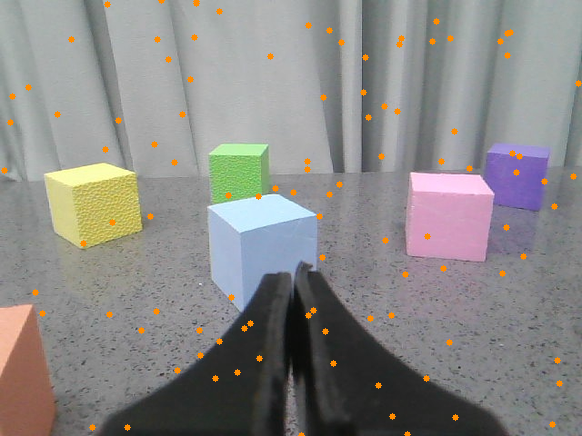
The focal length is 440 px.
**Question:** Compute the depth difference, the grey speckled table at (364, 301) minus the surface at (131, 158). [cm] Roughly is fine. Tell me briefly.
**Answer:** I'd say -30 cm.

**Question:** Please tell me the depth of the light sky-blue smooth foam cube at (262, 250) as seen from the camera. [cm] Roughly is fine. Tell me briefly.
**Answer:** That's 29 cm.

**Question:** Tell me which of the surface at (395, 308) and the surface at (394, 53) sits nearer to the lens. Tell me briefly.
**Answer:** The closer one is the surface at (395, 308).

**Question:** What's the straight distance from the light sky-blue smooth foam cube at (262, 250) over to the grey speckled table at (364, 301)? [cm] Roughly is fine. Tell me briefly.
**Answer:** Around 8 cm, point to point.

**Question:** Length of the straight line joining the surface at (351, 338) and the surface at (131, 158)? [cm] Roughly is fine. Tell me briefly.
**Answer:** Around 59 cm.

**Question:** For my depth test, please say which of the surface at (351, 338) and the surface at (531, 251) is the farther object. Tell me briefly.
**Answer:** I'd go with the surface at (531, 251).

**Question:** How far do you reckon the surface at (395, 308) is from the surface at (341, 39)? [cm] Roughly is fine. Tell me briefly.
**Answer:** Looks like 42 cm.

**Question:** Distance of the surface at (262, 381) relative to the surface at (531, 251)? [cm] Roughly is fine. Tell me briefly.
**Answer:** roughly 39 cm

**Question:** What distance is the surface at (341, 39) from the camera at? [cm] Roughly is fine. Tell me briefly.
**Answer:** I'd say 61 cm.

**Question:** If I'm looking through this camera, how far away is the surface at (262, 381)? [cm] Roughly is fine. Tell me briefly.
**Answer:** Around 7 cm.

